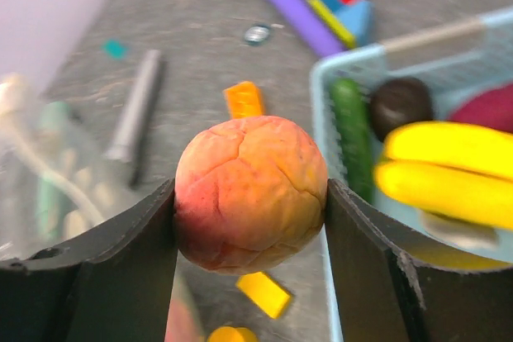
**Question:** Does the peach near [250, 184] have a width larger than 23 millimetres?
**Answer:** yes

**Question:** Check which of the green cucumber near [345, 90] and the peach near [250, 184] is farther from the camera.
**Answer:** the green cucumber

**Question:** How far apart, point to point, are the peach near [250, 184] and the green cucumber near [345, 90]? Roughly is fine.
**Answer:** 241 millimetres

